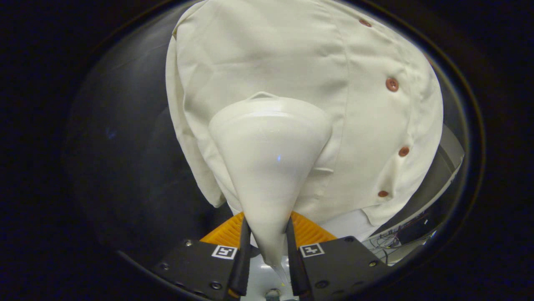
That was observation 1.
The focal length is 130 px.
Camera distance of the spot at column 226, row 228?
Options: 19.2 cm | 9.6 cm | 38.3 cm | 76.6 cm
9.6 cm
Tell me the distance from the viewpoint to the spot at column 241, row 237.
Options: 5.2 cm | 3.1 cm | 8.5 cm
8.5 cm
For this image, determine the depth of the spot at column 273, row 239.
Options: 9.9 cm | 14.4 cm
9.9 cm
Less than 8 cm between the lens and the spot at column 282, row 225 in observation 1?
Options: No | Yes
No
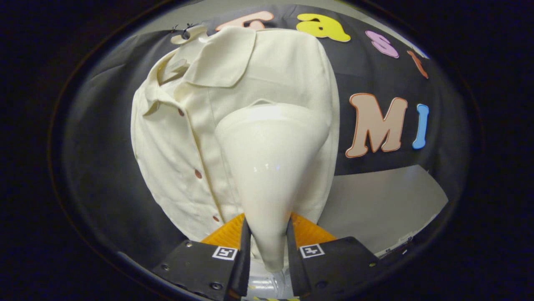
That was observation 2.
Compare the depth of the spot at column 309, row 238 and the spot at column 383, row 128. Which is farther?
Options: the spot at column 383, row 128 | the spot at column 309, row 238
the spot at column 383, row 128
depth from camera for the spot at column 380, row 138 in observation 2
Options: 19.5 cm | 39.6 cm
39.6 cm
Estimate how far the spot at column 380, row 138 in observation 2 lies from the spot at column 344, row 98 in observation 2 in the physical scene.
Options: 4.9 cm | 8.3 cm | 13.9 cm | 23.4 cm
23.4 cm
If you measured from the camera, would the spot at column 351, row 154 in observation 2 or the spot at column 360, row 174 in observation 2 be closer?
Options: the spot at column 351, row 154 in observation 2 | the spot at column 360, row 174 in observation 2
the spot at column 360, row 174 in observation 2
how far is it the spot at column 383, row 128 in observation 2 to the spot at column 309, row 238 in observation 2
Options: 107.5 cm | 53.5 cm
53.5 cm
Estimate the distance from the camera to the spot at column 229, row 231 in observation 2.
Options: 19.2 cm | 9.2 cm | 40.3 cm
9.2 cm
